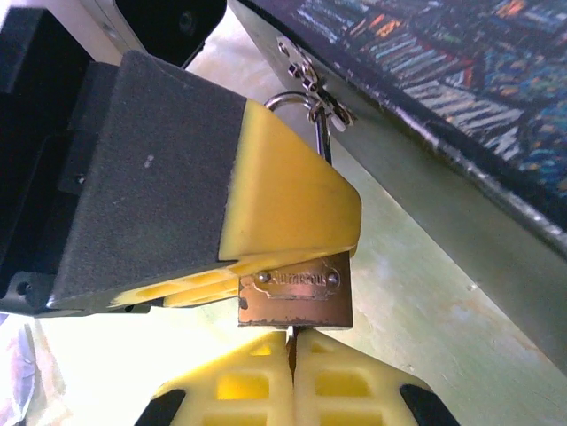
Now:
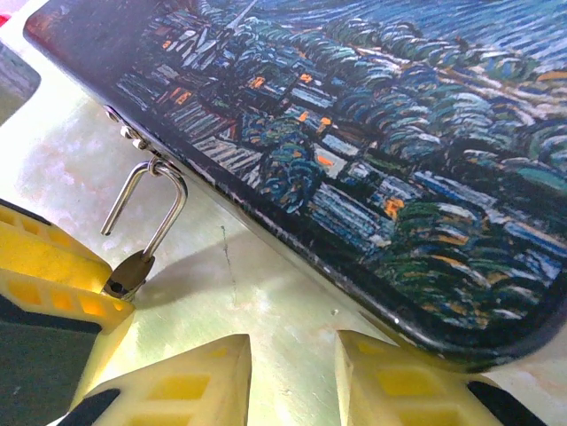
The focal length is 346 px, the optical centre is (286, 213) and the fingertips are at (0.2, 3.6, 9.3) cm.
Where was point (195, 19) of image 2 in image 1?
out of view
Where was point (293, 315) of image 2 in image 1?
[418, 286]
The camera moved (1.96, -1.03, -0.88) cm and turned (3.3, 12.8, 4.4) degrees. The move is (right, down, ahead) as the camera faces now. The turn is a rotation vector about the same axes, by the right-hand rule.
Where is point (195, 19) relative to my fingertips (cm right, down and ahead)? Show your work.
Same point in image 1: out of view, so can't triangulate
Depth ≈ 11.5 cm
Right of the camera = (x - centre x) · depth / focal length = (195 - 286) · 11.5 / 346 = -3.0 cm
Down from the camera = (y - centre y) · depth / focal length = (19 - 213) · 11.5 / 346 = -6.4 cm
From the fingertips = (right, down, depth) - fingertips = (-3.0, -6.4, 11.5) - (0.2, 3.6, 9.3) = (-3.2, -10.0, 2.2) cm
Between the fingers? no
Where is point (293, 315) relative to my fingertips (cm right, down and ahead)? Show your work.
Same point in image 1: (418, 286)
Lens distortion: small
Corrected for the turn = (418, 286) rotated by (-3.3, -12.8, -4.4) degrees = (342, 295)
Parallax in x = 342 - 293 = 49 px
Pixels from centre = 342 - 286 = 56 px
Depth = (focal length · move right - pixels from centre · move ahead) / parallax = (346 · 1.96 - 56 · (-0.88)) / 49 = (678.16 - (-49.28)) / 49 = 727.44 / 49 = 14.8 cm
Right of the camera = (x - centre x) · depth / focal length = (293 - 286) · 14.8 / 346 = 0.3 cm
Down from the camera = (y - centre y) · depth / focal length = (315 - 213) · 14.8 / 346 = 4.4 cm
From the fingertips = (right, down, depth) - fingertips = (0.3, 4.4, 14.8) - (0.2, 3.6, 9.3) = (0.1, 0.8, 5.5) cm
Between the fingers? no
